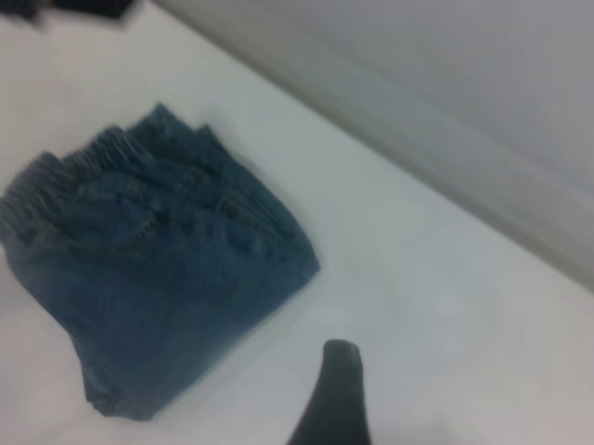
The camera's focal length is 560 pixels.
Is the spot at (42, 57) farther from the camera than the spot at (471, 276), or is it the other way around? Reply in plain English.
Between the spot at (42, 57) and the spot at (471, 276), the greater distance from the camera belongs to the spot at (42, 57).
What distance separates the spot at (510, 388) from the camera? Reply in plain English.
The camera is separated from the spot at (510, 388) by 548 millimetres.
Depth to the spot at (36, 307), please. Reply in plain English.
The camera depth at the spot at (36, 307) is 565 millimetres.
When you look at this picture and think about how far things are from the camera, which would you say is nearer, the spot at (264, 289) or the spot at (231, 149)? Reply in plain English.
Between the spot at (231, 149) and the spot at (264, 289), the nearer to the camera turns out to be the spot at (264, 289).
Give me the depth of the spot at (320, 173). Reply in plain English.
Measured from the camera, the spot at (320, 173) is 632 millimetres away.
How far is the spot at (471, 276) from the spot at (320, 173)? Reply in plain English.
The segment joining the spot at (471, 276) and the spot at (320, 173) has a length of 196 millimetres.
